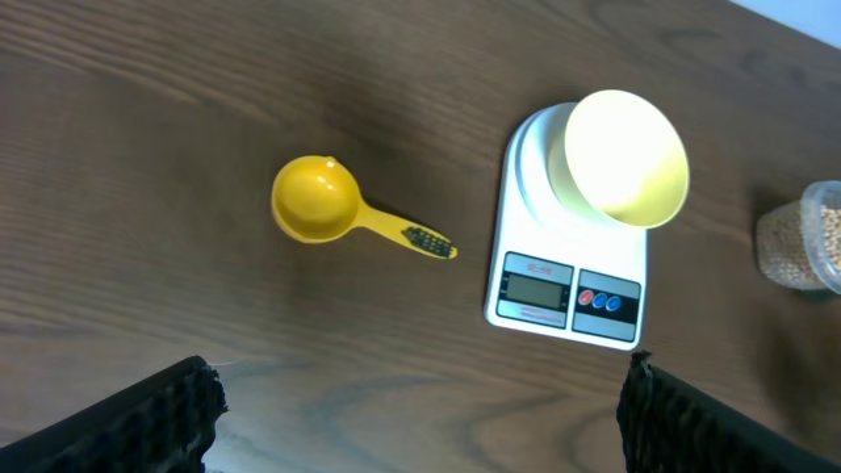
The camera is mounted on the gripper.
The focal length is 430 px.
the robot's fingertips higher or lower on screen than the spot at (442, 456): higher
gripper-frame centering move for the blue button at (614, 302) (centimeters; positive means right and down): 17.1, 14.8
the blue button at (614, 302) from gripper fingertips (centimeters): 33.5
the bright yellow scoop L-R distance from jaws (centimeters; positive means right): -7.8
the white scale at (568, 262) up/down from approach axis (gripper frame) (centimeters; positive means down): 11.1
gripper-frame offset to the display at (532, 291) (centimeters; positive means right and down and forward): 9.2, 12.7, 23.3
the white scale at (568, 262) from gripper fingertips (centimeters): 30.5
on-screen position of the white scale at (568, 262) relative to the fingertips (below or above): above
